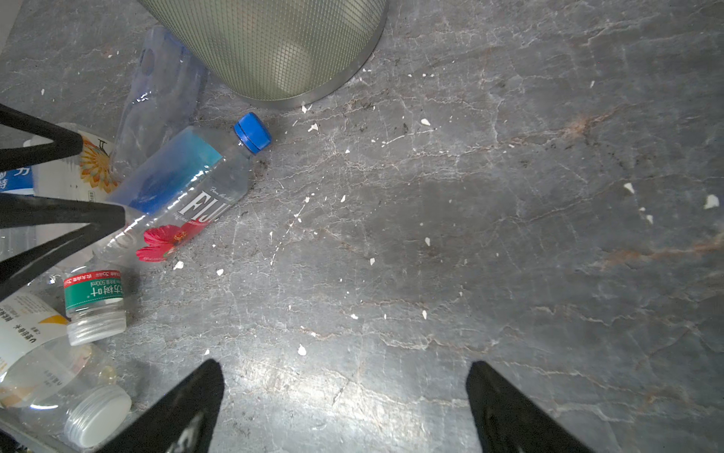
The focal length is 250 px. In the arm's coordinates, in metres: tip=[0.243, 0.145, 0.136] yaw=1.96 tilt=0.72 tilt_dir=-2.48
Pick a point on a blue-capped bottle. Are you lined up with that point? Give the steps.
Blue-capped bottle: pixel (192, 180)
Spot straight below the gripper: (378, 323)
Offset right in the image ≈ -0.146 m
Offset up in the image ≈ 0.112 m
Image right, in the arm's axes = (cos(yaw), sin(yaw)) = (cos(1.96), sin(1.96)) = (-0.379, 0.925)
Image up, in the arm's axes = (-sin(yaw), cos(yaw)) = (-0.925, -0.379)
Move = offset right · image right + offset up · image up = -0.146 · (-0.379, 0.925) + 0.112 · (-0.925, -0.379) = (-0.048, -0.177) m
New position = tip + move = (0.243, 0.145) + (-0.048, -0.177) = (0.195, -0.032) m
Distance to move = √((-0.048)² + (-0.177)²) = 0.183 m
Lined up (within 0.02 m)? 0.183 ≥ 0.02, so no
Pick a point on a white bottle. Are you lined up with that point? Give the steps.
White bottle: pixel (61, 393)
Spot straight below the gripper: (378, 323)
Offset right in the image ≈ -0.276 m
Offset up in the image ≈ -0.056 m
Image right, in the arm's axes = (cos(yaw), sin(yaw)) = (cos(1.96), sin(1.96)) = (-0.379, 0.925)
Image up, in the arm's axes = (-sin(yaw), cos(yaw)) = (-0.925, -0.379)
Move = offset right · image right + offset up · image up = -0.276 · (-0.379, 0.925) + (-0.056) · (-0.925, -0.379) = (0.156, -0.234) m
New position = tip + move = (0.243, 0.145) + (0.156, -0.234) = (0.399, -0.089) m
Distance to move = √(0.156² + (-0.234)²) = 0.281 m
Lined up (within 0.02 m)? 0.281 ≥ 0.02, so no
